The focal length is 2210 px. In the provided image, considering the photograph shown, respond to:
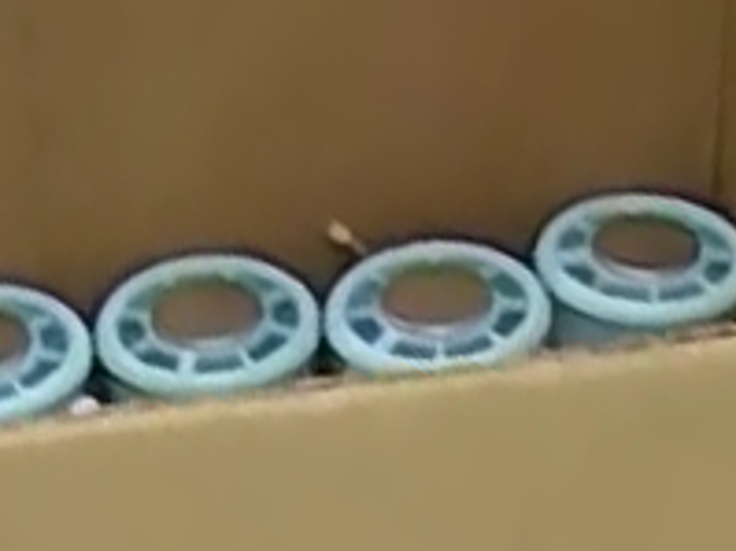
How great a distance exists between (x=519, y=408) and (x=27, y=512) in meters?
0.082

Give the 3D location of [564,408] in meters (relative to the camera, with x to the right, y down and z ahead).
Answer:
(0.032, 0.022, 0.361)

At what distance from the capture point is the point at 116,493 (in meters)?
0.359

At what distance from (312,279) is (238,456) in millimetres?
220

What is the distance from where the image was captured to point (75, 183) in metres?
0.588

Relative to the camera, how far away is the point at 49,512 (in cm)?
35.9

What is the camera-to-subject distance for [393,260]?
0.577 m

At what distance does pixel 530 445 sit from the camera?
361mm

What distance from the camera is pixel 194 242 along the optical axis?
587 millimetres

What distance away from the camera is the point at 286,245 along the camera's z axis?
0.595 meters

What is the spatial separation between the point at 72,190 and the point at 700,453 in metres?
0.276

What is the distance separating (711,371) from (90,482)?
104mm

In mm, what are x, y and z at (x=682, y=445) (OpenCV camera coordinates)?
(51, 28, 356)

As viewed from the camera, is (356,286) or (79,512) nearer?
(79,512)

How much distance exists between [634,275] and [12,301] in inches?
6.34

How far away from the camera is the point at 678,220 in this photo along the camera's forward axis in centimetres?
58.5

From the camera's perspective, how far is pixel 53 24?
559 millimetres

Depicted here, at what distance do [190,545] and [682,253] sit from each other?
247 mm

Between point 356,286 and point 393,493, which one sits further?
point 356,286

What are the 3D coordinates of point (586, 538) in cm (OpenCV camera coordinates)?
(3.6, 4.3, 36.3)
